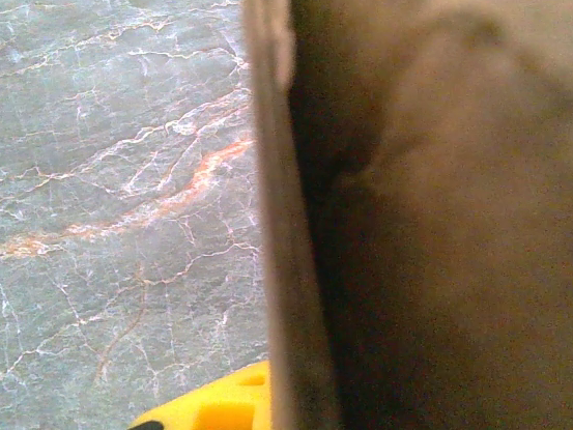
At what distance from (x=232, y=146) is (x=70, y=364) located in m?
0.107

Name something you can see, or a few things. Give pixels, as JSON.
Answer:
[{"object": "paper box", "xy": [449, 229]}]

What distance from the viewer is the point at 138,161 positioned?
0.590 ft

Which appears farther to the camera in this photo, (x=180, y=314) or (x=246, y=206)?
(x=246, y=206)

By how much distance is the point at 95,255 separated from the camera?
161 mm

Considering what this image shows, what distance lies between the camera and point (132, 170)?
0.583ft

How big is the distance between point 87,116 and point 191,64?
2.20 inches

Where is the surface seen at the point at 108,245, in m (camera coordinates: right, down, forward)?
(-0.071, 0.012, 0.162)

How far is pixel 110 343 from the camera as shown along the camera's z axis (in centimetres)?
14.6

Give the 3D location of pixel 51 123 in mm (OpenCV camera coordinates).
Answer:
(-109, -42, 188)

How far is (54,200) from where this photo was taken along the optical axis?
171mm

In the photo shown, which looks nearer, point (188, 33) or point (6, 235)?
point (6, 235)

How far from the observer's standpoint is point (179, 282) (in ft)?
0.514

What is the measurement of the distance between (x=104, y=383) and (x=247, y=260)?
2.61 inches

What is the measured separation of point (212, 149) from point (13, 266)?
0.092 meters

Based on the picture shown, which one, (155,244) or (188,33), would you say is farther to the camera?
(188,33)

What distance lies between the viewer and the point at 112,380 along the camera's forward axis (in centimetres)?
14.1

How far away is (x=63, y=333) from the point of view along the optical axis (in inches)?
5.80
